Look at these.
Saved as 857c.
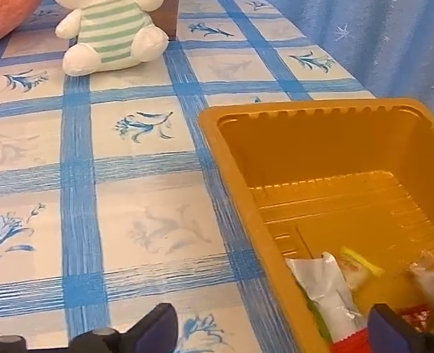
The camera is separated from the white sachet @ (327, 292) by 25.6 centimetres.
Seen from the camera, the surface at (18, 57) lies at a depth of 48.7 centimetres.
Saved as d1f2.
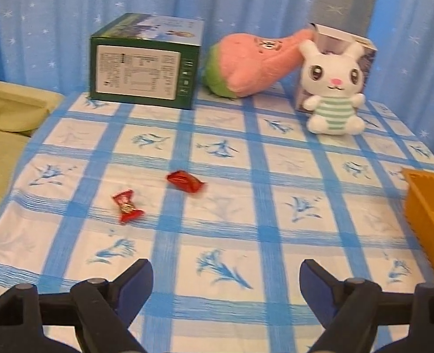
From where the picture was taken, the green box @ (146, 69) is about 56.8 centimetres away.
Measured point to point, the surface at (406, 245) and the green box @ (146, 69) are 52.2 centimetres apart.
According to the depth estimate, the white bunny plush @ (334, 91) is 58.0 centimetres from the camera.
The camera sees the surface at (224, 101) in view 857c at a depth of 44.4 centimetres.
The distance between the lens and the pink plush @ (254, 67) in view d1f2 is 62.8 centimetres.
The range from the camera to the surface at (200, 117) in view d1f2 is 60.4 centimetres.
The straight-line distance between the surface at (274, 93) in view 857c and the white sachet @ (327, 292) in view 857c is 26.9 centimetres.
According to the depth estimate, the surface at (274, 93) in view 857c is 46.9 centimetres from the camera.
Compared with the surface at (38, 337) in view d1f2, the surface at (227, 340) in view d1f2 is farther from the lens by 22.3 centimetres.
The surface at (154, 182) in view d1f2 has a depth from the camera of 44.5 centimetres.
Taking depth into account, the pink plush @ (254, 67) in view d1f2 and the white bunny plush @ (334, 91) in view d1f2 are 16.3 centimetres apart.
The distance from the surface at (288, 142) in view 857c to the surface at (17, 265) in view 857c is 22.7 centimetres.
